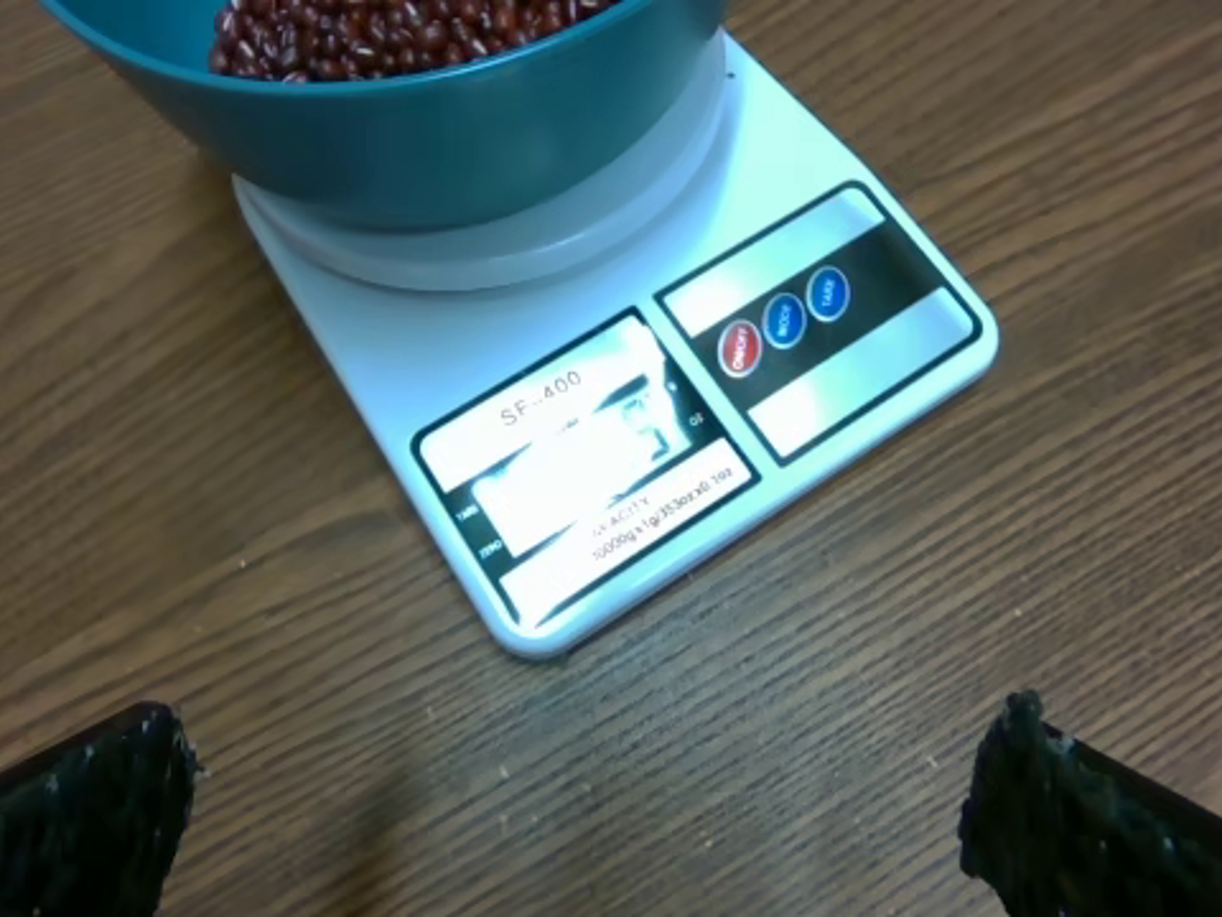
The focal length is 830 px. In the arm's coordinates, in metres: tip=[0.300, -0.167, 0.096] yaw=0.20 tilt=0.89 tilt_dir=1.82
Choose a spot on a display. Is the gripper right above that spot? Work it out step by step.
Display: at (581, 462)
Spot straight below the gripper: (619, 798)
Error right in the image ≈ -0.008 m
Error up in the image ≈ 0.075 m
Image right, in the arm's axes = (cos(yaw), sin(yaw)) = (cos(0.20), sin(0.20)) = (0.980, 0.199)
Image up, in the arm's axes = (-sin(yaw), cos(yaw)) = (-0.199, 0.980)
Move = error right × image right + error up × image up = -0.008 × (0.980, 0.199) + 0.075 × (-0.199, 0.980) = (-0.023, 0.072) m
New position = tip + move = (0.300, -0.167) + (-0.023, 0.072) = (0.277, -0.095) m
Length of the move = √((-0.023)² + 0.072²) = 0.076 m
Lined up (within 0.02 m)? 0.076 ≥ 0.02, so no
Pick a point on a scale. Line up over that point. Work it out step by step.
Scale: at (627, 357)
Spot straight below the gripper: (619, 798)
Error right in the image ≈ 0.003 m
Error up in the image ≈ 0.102 m
Image right, in the arm's axes = (cos(yaw), sin(yaw)) = (cos(0.20), sin(0.20)) = (0.980, 0.199)
Image up, in the arm's axes = (-sin(yaw), cos(yaw)) = (-0.199, 0.980)
Move = error right × image right + error up × image up = 0.003 × (0.980, 0.199) + 0.102 × (-0.199, 0.980) = (-0.017, 0.101) m
New position = tip + move = (0.300, -0.167) + (-0.017, 0.101) = (0.283, -0.066) m
Length of the move = √((-0.017)² + 0.101²) = 0.102 m
Already lined up (within 0.02 m)? 0.102 ≥ 0.02, so no
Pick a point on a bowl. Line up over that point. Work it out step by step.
Bowl: at (428, 151)
Spot straight below the gripper: (619, 798)
Error right in the image ≈ -0.033 m
Error up in the image ≈ 0.112 m
Image right, in the arm's axes = (cos(yaw), sin(yaw)) = (cos(0.20), sin(0.20)) = (0.980, 0.199)
Image up, in the arm's axes = (-sin(yaw), cos(yaw)) = (-0.199, 0.980)
Move = error right × image right + error up × image up = -0.033 × (0.980, 0.199) + 0.112 × (-0.199, 0.980) = (-0.055, 0.103) m
New position = tip + move = (0.300, -0.167) + (-0.055, 0.103) = (0.245, -0.064) m
Length of the move = √((-0.055)² + 0.103²) = 0.117 m
Already lined up (within 0.02 m)? 0.117 ≥ 0.02, so no
